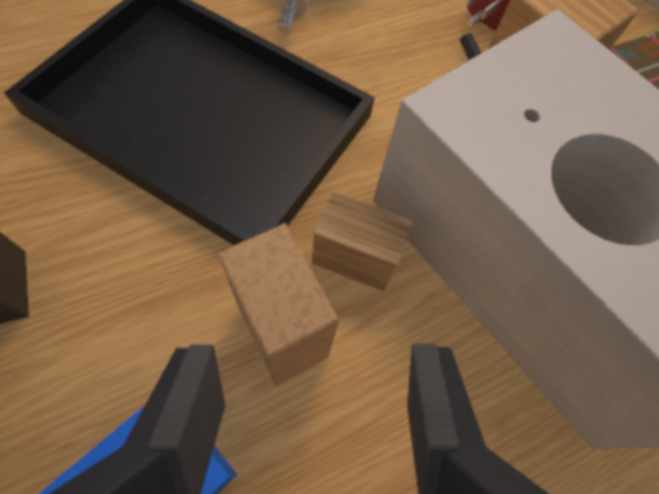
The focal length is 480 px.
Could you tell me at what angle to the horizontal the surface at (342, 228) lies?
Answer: 0°.
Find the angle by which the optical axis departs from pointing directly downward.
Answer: 24°.
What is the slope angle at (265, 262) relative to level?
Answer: 0°.
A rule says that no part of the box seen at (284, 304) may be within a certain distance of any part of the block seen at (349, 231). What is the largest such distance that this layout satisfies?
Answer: 0.6 in.
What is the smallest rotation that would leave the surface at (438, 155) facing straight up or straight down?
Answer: 90°.
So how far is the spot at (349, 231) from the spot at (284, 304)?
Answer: 2.2 in.
